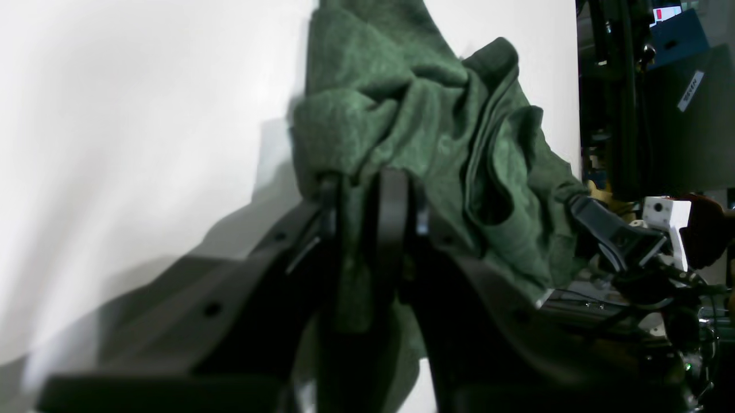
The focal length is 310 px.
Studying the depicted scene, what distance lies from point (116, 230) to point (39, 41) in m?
0.05

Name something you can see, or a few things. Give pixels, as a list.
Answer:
- shirt [402,103]

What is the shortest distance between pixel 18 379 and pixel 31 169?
0.05 meters

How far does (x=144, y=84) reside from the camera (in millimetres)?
95

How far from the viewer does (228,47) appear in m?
0.12

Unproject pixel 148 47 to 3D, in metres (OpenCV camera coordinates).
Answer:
(-0.070, -0.050, 0.096)

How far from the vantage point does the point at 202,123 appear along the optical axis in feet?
0.35

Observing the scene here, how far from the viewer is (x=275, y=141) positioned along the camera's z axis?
0.424 ft

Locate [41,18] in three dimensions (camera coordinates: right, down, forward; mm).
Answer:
(-86, -50, 78)

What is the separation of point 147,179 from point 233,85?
46mm

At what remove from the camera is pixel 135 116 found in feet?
0.31

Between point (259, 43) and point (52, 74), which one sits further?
point (259, 43)

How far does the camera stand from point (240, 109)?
0.12 meters

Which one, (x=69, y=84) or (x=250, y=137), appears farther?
(x=250, y=137)

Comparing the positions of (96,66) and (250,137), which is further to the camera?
(250,137)

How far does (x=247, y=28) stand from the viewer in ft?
0.39

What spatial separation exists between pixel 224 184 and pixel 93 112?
1.62 inches

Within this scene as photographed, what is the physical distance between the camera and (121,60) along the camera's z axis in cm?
9.1
